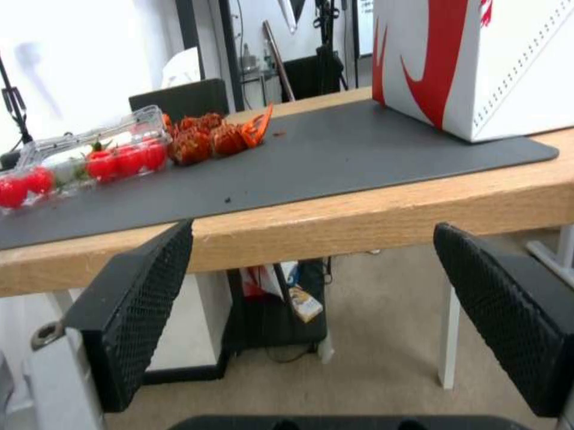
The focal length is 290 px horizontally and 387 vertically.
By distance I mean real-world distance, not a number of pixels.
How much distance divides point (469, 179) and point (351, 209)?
0.079 m

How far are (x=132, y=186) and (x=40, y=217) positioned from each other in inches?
3.56

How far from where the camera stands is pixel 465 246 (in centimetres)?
9.8

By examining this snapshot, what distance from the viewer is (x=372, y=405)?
0.973 meters

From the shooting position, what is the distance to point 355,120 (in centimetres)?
40.7

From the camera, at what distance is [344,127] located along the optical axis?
0.384 m

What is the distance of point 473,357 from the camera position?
3.407 feet

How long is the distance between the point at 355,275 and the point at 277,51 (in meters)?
1.709

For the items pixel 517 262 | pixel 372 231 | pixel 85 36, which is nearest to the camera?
pixel 517 262

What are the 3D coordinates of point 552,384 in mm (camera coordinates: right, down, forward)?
(64, 31, 69)

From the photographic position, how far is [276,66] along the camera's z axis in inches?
99.64

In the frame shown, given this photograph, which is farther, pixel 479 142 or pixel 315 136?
pixel 315 136

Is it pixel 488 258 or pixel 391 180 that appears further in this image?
pixel 391 180

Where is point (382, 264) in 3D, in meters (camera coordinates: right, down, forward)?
(0.524, 0.202, 1.579)

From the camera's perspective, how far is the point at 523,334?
0.076m

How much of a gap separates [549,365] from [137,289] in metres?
0.105

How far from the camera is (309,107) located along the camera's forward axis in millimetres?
624

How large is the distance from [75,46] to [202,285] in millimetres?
705

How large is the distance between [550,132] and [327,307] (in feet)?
3.998

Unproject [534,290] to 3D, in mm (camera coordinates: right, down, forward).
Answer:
(65, 15, 76)

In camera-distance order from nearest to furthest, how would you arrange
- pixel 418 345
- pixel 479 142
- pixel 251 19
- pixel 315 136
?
pixel 479 142
pixel 315 136
pixel 418 345
pixel 251 19

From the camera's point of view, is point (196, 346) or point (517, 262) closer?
point (517, 262)

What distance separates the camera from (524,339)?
7.5cm
